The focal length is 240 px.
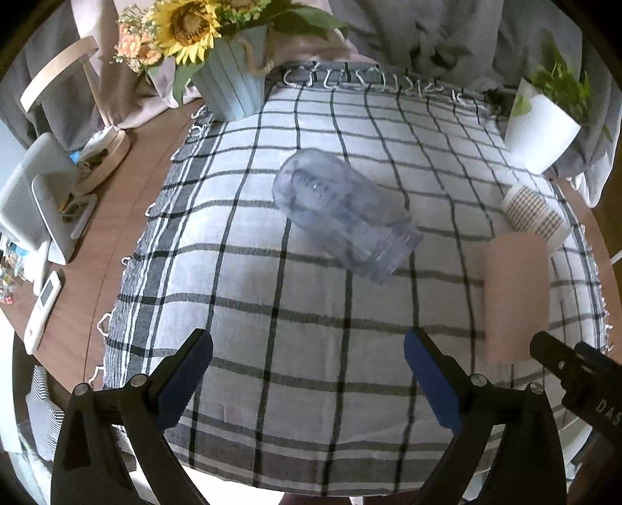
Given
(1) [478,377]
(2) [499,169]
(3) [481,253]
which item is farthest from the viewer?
(2) [499,169]

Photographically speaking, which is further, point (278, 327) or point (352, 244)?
point (278, 327)

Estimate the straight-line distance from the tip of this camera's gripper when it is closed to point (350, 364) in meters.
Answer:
0.072

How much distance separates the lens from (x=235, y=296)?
0.204m

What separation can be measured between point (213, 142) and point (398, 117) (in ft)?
0.987

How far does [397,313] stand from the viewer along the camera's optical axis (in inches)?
7.53

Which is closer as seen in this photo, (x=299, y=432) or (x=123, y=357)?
(x=299, y=432)

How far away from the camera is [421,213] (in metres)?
0.234

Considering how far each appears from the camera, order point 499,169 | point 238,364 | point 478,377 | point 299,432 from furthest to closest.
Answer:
point 499,169 → point 238,364 → point 299,432 → point 478,377

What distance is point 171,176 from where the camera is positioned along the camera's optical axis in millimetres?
284

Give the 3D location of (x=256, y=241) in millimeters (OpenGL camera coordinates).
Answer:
(-51, 22, -228)

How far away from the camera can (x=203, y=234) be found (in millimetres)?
234

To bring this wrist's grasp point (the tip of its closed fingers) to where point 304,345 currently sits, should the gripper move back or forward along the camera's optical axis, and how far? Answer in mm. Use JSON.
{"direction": "forward", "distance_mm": 54}

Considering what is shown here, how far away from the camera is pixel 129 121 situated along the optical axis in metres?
0.394

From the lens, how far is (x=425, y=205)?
23.9 centimetres

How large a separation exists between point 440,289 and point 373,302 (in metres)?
0.068

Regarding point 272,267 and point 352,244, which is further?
point 272,267

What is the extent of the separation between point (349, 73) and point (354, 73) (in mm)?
11

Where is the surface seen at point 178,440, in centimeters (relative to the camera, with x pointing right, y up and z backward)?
(-11.6, -15.8, -14.5)

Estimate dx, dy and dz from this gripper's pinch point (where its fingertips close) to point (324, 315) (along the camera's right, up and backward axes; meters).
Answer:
(0.013, -0.008, -0.064)

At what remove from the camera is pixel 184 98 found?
1.331 ft

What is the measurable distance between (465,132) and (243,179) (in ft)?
1.265

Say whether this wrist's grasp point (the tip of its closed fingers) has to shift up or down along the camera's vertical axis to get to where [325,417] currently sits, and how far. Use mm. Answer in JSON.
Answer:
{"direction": "down", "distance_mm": 84}

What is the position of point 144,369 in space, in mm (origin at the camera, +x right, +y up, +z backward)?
(-159, -102, -174)

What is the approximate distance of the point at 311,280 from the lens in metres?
0.209

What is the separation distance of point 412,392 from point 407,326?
57 millimetres

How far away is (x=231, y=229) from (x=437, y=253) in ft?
0.690
